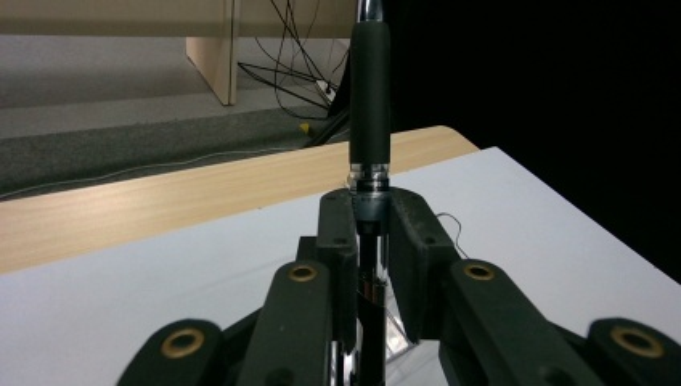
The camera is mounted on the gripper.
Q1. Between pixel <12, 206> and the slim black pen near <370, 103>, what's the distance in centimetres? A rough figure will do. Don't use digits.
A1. thirty-seven centimetres

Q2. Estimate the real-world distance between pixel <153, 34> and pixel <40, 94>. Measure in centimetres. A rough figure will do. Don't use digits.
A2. fifty-six centimetres

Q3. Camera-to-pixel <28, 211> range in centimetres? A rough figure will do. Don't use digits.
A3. thirty centimetres

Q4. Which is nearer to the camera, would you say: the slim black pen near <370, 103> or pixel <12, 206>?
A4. the slim black pen near <370, 103>

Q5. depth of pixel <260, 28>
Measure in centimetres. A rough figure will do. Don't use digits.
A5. one hundred sixty-one centimetres

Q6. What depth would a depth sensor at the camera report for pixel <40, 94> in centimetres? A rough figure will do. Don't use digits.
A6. one hundred forty-five centimetres

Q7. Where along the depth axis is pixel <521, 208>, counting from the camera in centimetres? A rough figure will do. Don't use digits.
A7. forty-five centimetres

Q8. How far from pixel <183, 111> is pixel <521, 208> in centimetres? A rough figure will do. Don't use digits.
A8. one hundred fifty-four centimetres

